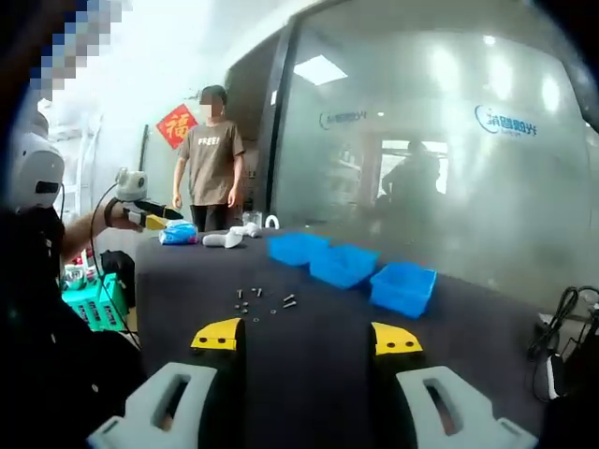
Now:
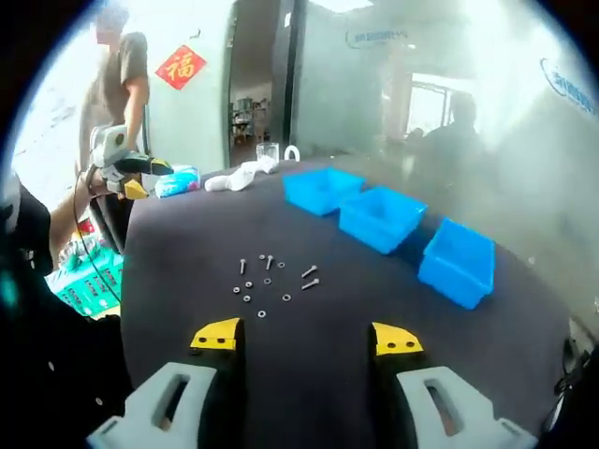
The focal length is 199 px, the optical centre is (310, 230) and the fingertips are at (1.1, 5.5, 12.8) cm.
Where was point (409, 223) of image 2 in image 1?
[364, 266]
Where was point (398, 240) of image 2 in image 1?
[356, 279]
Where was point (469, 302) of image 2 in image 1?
[415, 313]
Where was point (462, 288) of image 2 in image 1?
[408, 303]
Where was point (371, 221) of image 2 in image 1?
[334, 266]
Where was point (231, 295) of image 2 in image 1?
[233, 309]
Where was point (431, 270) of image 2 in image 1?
[381, 293]
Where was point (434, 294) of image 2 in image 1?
[386, 311]
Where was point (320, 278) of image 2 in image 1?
[297, 301]
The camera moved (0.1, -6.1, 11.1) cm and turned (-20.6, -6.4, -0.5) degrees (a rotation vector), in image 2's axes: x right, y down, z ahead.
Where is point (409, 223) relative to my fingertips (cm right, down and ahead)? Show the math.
Match in image 1: (364, 266)
Lens distortion: too large to triangulate
Depth ≈ 30.5 cm
Right of the camera ≈ 16.6 cm
Down from the camera ≈ -1.3 cm
From the fingertips = (right, down, depth) - fingertips = (16.6, -1.3, 30.5) - (1.1, 5.5, 12.8) = (15.5, -6.8, 17.7) cm
Between the fingers? no
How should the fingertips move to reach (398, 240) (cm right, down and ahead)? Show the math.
Match in image 1: (356, 279)
Lens distortion: too large to triangulate
Depth ≈ 30.4 cm
Right of the camera ≈ 14.4 cm
Down from the camera ≈ 1.7 cm
From the fingertips = (right, down, depth) - fingertips = (14.4, 1.7, 30.4) - (1.1, 5.5, 12.8) = (13.3, -3.8, 17.6) cm
Between the fingers? no
